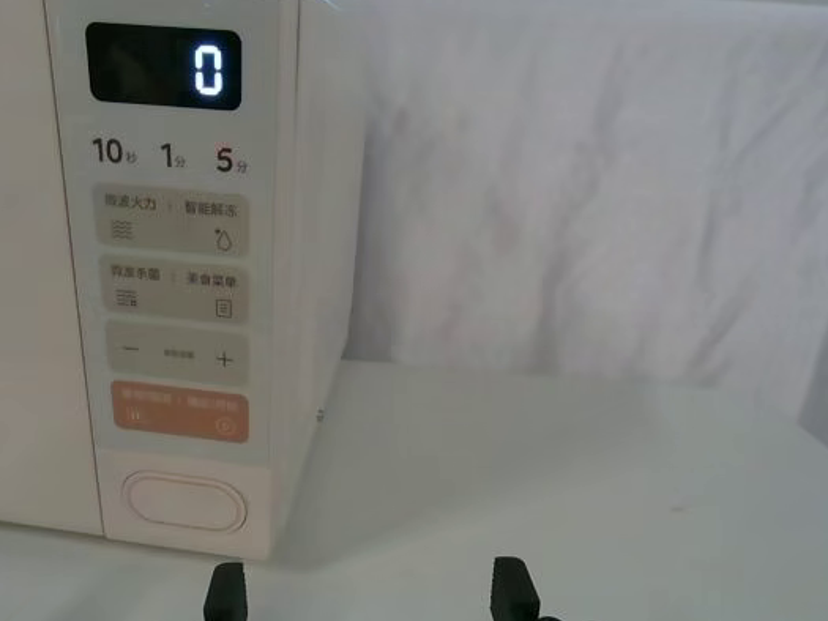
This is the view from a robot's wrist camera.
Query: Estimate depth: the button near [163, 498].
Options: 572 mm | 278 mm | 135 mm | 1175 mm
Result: 278 mm
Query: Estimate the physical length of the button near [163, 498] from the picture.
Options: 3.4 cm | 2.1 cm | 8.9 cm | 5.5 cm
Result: 5.5 cm
